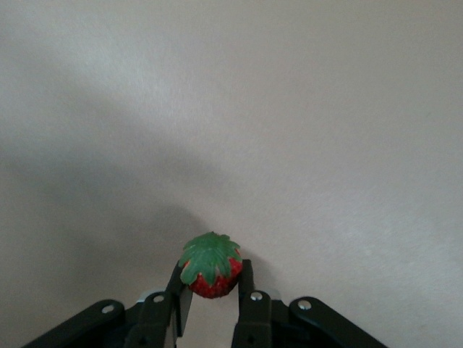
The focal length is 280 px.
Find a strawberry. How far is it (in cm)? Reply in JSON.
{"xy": [211, 261], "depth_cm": 13.8}
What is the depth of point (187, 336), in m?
0.19
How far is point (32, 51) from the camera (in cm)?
21.8
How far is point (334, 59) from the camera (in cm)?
20.1
